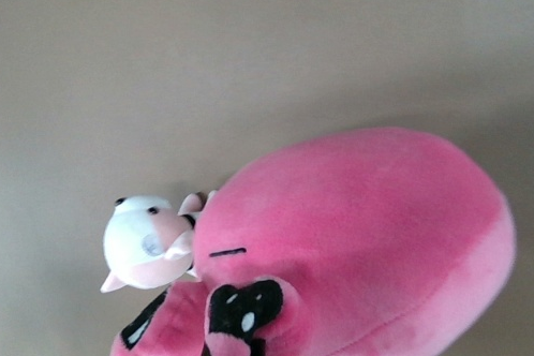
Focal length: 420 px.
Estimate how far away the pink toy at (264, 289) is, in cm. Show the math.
True size: about 20.1 cm
Endpoints: (115, 341), (507, 206)
Apparent size = sqrt((507 - 115)^2 + (341 - 206)^2) = 415 px
Distance = focal length * true size / apparent size = 420 * 20.1 / 415 = 20.3 cm
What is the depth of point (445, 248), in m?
0.20
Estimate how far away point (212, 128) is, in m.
0.54
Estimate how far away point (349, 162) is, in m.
0.23
